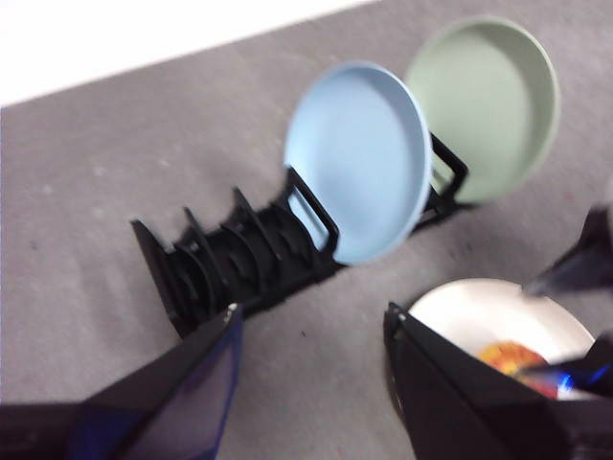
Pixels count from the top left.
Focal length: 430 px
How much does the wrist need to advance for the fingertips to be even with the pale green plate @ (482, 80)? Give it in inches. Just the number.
15.8
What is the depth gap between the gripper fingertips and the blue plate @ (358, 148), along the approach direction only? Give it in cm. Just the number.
34.4
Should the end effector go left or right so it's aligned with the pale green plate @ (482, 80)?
right
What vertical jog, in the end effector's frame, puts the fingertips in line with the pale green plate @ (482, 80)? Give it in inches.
up 2.3
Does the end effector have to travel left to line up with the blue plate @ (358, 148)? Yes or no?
no
